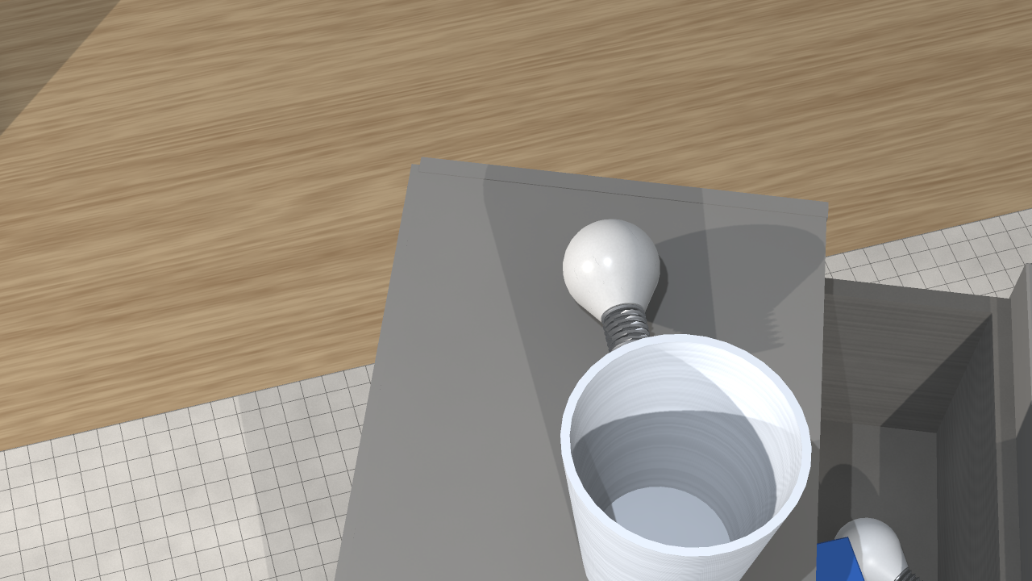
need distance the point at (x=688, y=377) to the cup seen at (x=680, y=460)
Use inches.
I get 1.9 inches.
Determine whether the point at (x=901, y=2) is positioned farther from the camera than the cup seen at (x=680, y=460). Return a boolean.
True
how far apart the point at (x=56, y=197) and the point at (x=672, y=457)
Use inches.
They're about 69.8 inches apart.
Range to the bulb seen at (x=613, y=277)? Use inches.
Estimated at 27.0 inches.
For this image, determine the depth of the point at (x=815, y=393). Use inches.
27.5 inches from the camera.
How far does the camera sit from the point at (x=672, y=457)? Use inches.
The point at (x=672, y=457) sits about 25.8 inches away.
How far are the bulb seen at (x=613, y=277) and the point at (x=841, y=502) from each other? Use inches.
About 8.2 inches, straight-line.
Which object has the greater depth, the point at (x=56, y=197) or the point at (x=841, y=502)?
The point at (x=56, y=197), I'd say.
